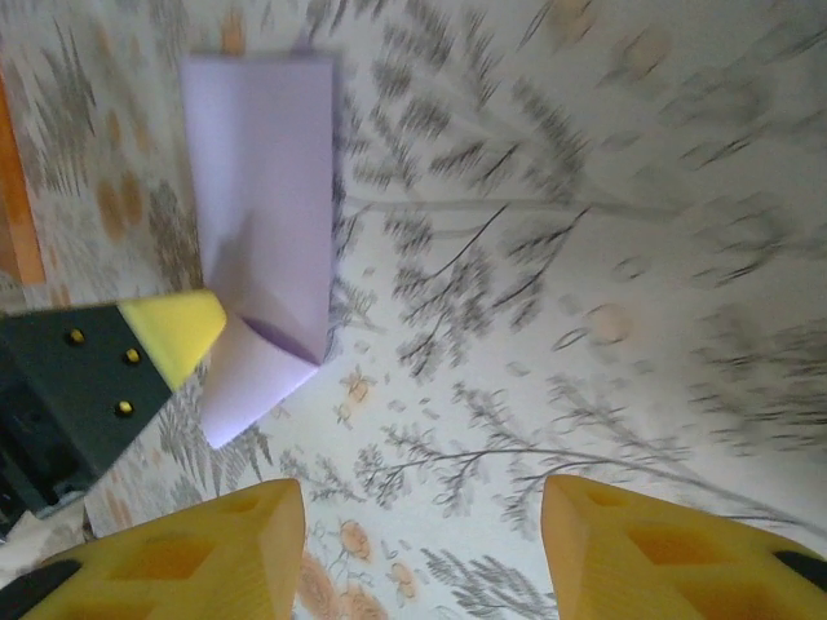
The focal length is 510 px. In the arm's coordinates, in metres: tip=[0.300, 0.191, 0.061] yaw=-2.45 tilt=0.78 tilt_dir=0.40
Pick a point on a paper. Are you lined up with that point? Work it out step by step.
Paper: at (260, 115)
Going straight down, the gripper lands at: (554, 415)
Error right in the image ≈ -0.118 m
Error up in the image ≈ 0.083 m
Image right, in the arm's axes = (cos(yaw), sin(yaw)) = (cos(-2.45), sin(-2.45)) = (-0.770, -0.638)
Image up, in the arm's axes = (-sin(yaw), cos(yaw)) = (0.638, -0.770)
Move = error right × image right + error up × image up = -0.118 × (-0.770, -0.638) + 0.083 × (0.638, -0.770) = (0.144, 0.011) m
Goal = tip + move = (0.300, 0.191) + (0.144, 0.011) = (0.444, 0.202) m
Length of the move = √(0.144² + 0.011²) = 0.144 m
Lined up (within 0.02 m)? 0.144 ≥ 0.02, so no
